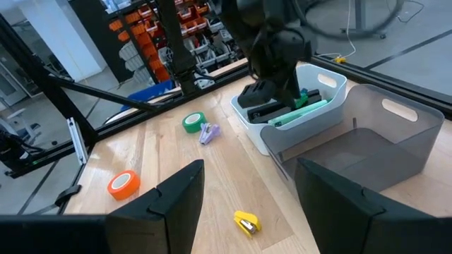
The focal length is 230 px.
Operator: Where should a robot be, right or left of the grey bin located at column 376, row 144, to push it away from the side edge of the picture it's nearest?
Robot: right
Operator: To move the grey bin located at column 376, row 144 off the picture by the shortest route, should it be slid right or left?
Robot: right
